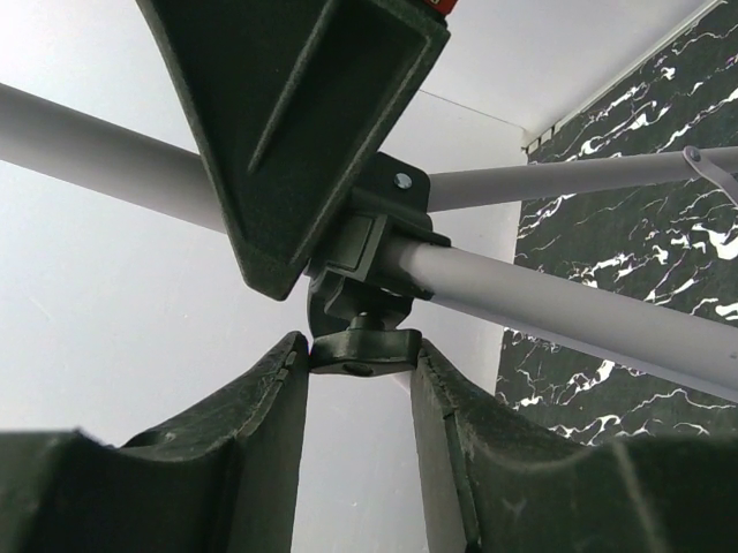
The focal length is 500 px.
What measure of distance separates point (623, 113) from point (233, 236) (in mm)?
513

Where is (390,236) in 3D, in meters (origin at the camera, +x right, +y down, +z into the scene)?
(0.005, -0.010, 0.122)

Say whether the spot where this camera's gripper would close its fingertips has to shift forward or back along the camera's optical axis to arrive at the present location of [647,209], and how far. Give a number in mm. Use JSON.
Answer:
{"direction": "forward", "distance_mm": 289}

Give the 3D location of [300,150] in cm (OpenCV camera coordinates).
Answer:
(-1.6, -3.0, 12.0)

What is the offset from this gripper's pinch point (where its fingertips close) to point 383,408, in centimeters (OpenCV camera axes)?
(1.9, 13.1, 41.7)

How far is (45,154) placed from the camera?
126mm

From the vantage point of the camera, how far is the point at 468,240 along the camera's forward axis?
2.145 feet

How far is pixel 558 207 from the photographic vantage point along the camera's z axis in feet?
1.89

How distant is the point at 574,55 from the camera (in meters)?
0.58

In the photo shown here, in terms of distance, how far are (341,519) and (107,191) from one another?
0.48m

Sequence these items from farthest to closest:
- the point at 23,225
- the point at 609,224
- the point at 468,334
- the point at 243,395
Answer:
the point at 468,334, the point at 23,225, the point at 609,224, the point at 243,395

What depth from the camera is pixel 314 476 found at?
528mm

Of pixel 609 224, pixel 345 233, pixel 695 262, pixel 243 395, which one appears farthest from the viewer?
pixel 609 224

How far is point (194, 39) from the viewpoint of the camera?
4.21 inches

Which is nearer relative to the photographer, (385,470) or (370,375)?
(370,375)

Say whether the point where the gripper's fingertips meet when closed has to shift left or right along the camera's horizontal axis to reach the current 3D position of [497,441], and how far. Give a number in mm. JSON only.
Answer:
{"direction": "right", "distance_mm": 20}

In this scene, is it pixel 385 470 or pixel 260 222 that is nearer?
pixel 260 222

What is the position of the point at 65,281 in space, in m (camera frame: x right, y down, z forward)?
(-0.314, 0.005, 0.511)

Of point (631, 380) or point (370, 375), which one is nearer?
point (370, 375)

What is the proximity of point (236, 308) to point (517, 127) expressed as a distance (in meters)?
0.47

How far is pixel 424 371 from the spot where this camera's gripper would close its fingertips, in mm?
37

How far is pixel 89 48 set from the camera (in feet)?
1.90

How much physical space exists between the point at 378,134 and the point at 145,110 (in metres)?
0.56

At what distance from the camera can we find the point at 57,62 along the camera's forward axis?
1.859 ft

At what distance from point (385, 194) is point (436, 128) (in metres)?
0.57

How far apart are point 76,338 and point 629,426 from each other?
51.5 cm

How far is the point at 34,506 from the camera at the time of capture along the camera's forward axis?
32 mm
